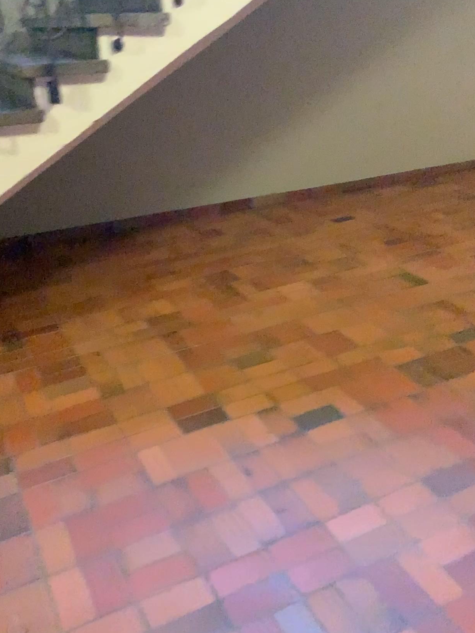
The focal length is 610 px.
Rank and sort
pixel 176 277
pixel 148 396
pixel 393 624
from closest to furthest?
pixel 393 624, pixel 148 396, pixel 176 277

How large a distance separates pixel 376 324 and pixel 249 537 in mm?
1552

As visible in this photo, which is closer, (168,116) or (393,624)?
(393,624)

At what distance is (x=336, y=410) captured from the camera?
8.20 ft

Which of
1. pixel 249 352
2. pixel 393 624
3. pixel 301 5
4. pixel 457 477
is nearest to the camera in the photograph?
pixel 393 624

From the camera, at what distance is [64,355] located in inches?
115

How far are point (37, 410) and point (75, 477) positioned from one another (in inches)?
18.9

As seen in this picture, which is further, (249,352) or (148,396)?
(249,352)

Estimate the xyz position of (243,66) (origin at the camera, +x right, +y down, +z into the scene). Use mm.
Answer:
(45, -1891, 4569)

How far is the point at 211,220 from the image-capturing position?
4.70 metres

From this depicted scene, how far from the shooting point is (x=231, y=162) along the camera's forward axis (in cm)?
484

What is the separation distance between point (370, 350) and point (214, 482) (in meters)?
1.14

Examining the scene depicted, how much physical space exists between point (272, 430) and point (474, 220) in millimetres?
2882

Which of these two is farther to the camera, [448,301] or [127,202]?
[127,202]

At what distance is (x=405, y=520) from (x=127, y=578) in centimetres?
87

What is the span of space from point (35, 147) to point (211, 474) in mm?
1480

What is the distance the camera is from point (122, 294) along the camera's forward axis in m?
3.55

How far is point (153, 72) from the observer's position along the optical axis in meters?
2.61

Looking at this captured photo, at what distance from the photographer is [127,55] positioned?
2.54m

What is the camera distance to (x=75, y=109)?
8.24 ft

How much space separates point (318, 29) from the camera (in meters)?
4.62

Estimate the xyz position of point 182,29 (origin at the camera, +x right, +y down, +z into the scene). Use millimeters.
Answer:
(-237, -1243, 2598)

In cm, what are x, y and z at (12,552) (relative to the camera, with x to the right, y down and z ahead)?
(-68, 71, 188)
